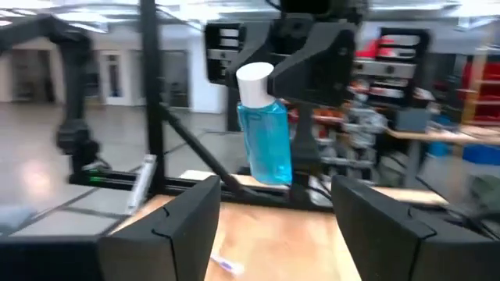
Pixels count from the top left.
> Which way should you move, and how far in each direction, so you point directly at the toothbrush?
(1) right by 0.04 metres; down by 0.27 metres (2) left by 0.04 metres; up by 0.27 metres (3) left by 0.04 metres; down by 0.27 metres (4) right by 0.04 metres; up by 0.27 metres
3
> Advance the TCP 0.4 metres along its approach direction: would it remain short of the toothbrush?
(1) No (2) Yes
1
